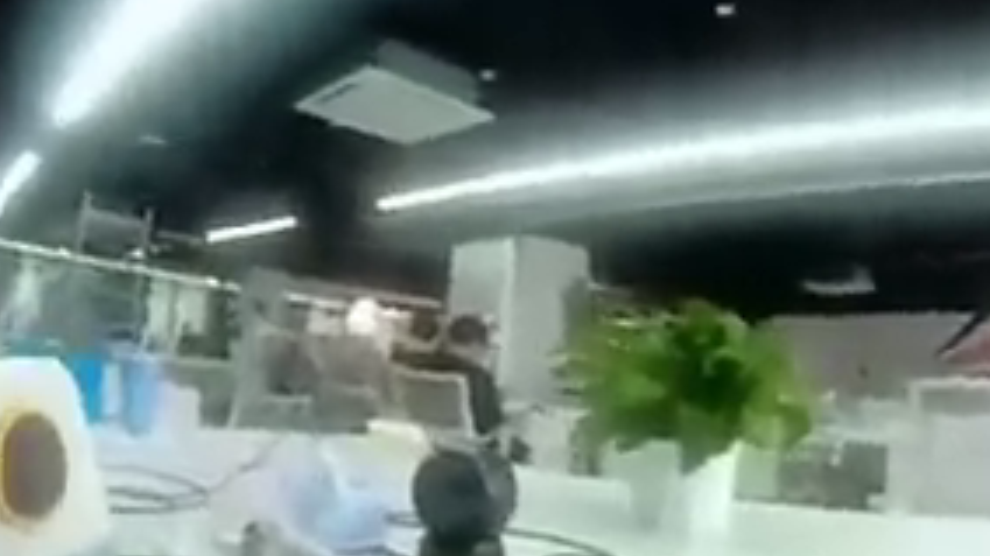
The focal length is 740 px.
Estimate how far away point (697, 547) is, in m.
0.83
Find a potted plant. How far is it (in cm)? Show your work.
Position in the image: (690, 382)
Opposite edges: (603, 443), (798, 378)
Size in the image = √((798 - 603)² + (443 - 378)²) = 206 px
Real size ≈ 26.2 cm
Distance = focal length · real size / size in the image = 740 · 26.2 / 206 = 94.1 cm
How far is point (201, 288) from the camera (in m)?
4.66
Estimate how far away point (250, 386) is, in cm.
455.6
